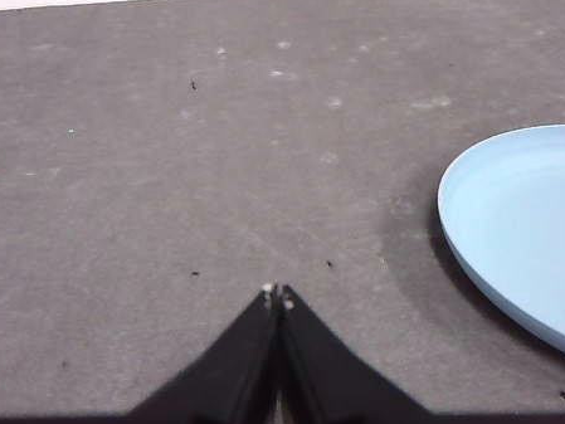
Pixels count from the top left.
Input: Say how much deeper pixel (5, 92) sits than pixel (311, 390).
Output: Pixel (5, 92) is farther by 408mm.
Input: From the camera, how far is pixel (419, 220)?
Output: I'd estimate 337mm.
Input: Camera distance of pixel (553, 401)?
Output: It's 239mm away.
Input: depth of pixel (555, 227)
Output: It's about 322mm away.
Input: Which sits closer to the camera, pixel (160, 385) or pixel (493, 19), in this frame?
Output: Pixel (160, 385) sits closer.
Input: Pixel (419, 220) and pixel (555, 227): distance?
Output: Around 73mm.
